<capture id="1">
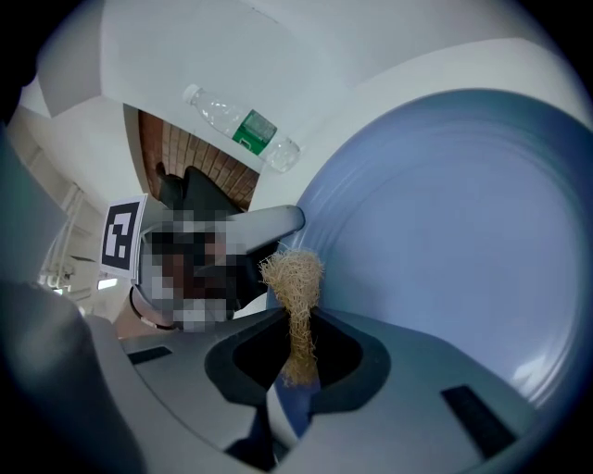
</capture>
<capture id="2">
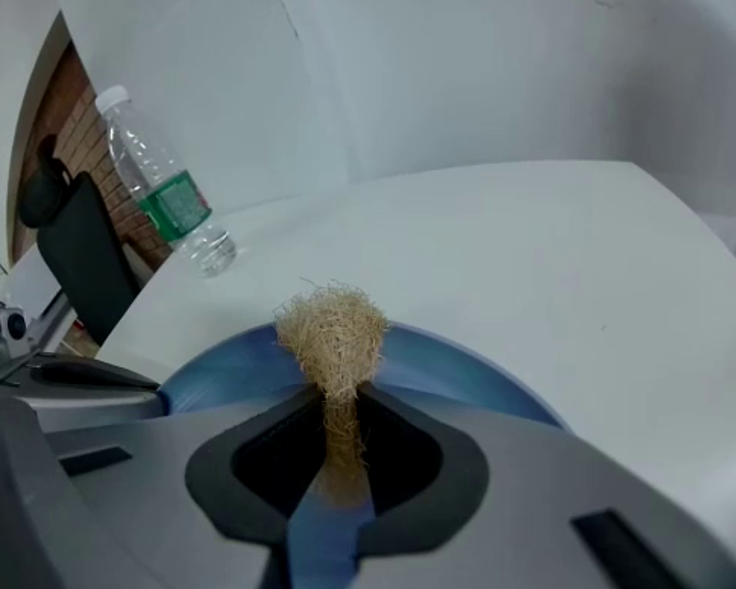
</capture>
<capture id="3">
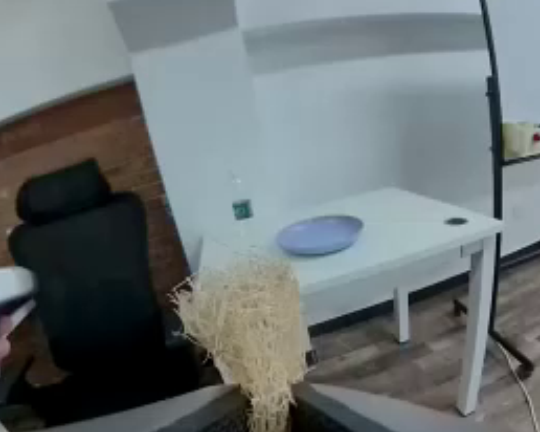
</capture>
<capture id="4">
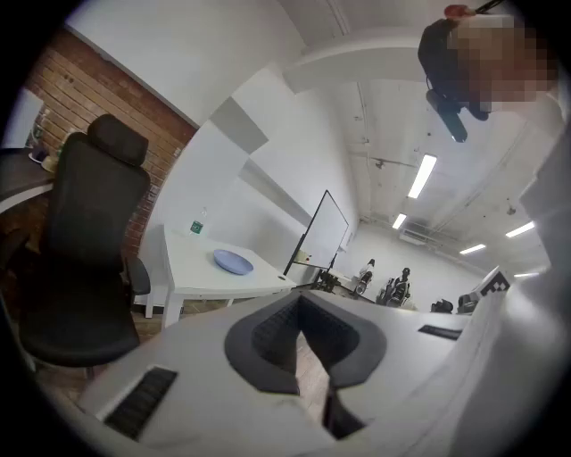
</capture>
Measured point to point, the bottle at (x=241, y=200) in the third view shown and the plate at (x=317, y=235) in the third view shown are 26.9cm apart.
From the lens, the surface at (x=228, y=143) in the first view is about 38.3cm away.
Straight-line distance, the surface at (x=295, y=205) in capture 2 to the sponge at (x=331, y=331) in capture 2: 26.6cm.
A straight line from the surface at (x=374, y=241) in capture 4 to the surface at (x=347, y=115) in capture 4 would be 422.0cm long.
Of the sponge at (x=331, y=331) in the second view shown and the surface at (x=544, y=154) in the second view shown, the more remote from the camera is the surface at (x=544, y=154) in the second view shown.
